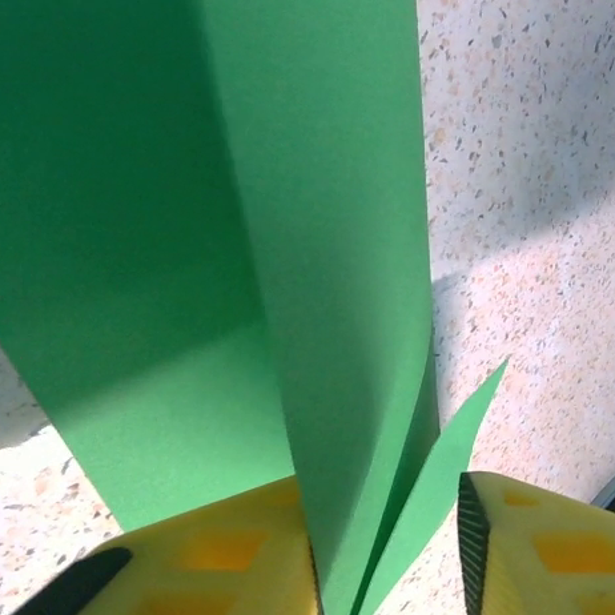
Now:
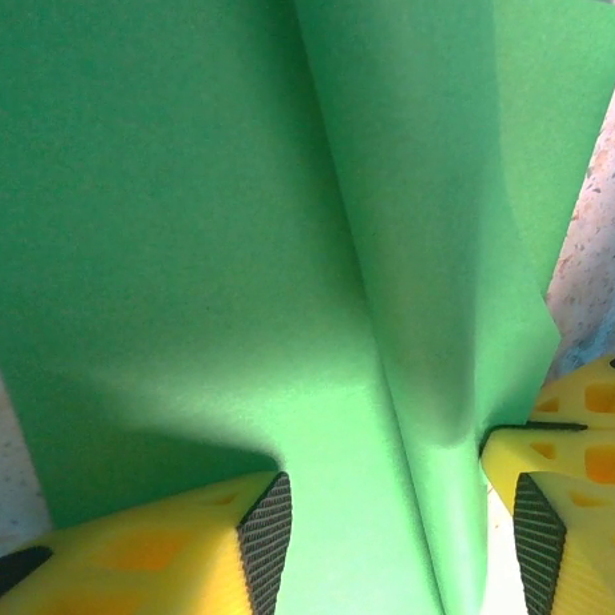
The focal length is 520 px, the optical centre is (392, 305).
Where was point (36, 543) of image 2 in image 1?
on the gripper
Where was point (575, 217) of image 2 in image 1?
[430, 183]
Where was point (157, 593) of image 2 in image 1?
on the gripper
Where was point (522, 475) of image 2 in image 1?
on the gripper
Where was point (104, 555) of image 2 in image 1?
on the gripper
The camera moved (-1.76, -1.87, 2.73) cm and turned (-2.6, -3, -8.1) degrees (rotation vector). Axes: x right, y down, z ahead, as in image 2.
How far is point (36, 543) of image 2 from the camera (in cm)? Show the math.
Match in image 1: it moves with the camera, so can't triangulate
Depth ≈ 6.5 cm
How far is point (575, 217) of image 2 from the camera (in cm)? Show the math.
Match in image 1: (430, 183)
Lens distortion: small
Without the rotation = (430, 183) rotated by (2.6, 3, 8.1) degrees = (477, 166)
Disparity in x = 477 − 575 = -98 px
Pixels from centre = 477 − 392 = 85 px
Depth = (focal length × move right − pixels from centre × move ahead) ÷ disparity = (520 × (-1.76) − 85 × 2.73) ÷ (-98) = (-915.2 − 232.05) ÷ (-98) = -1147.25 ÷ (-98) = 11.7 cm
